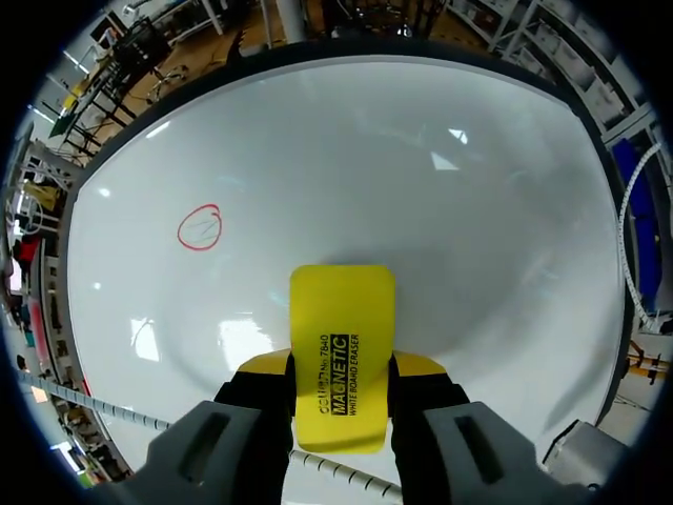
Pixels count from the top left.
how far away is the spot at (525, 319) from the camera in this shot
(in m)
Roughly 0.12 m
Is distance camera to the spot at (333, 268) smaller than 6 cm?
No
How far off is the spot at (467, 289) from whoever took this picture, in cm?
Roughly 12 cm
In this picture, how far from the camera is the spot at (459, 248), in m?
Roughly 0.12 m
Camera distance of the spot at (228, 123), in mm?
Roughly 142 mm
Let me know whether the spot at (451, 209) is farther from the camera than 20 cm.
No
